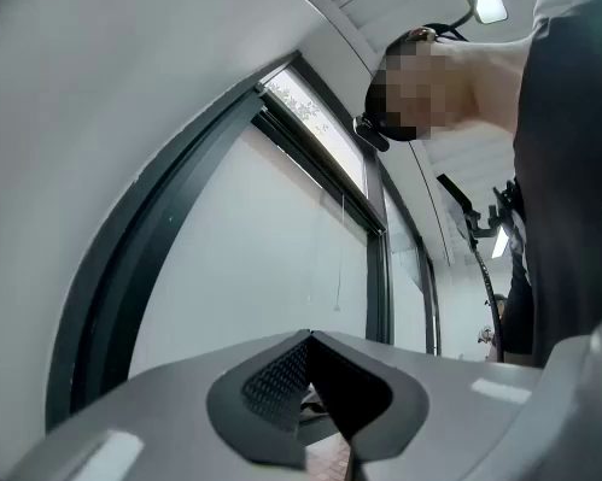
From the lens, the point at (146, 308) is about 24.9 centimeters away.
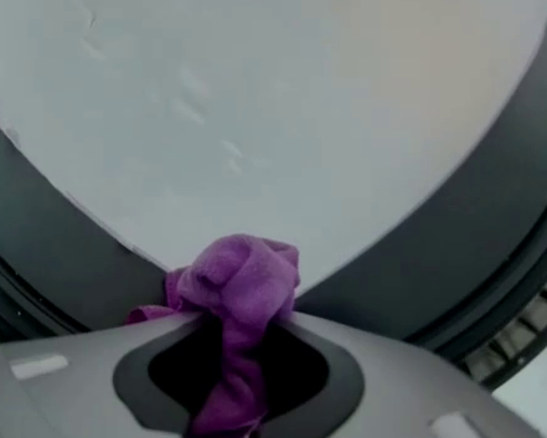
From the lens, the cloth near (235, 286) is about 8.7 centimeters away.
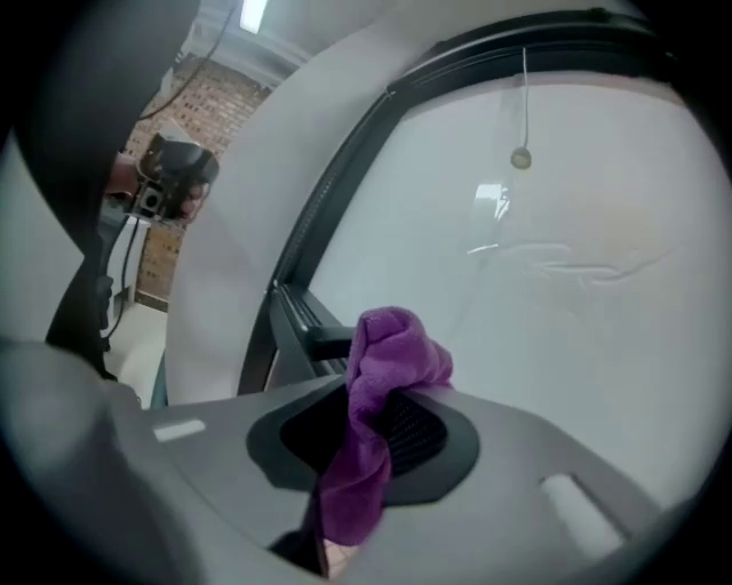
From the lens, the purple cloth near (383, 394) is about 8.4 centimeters away.
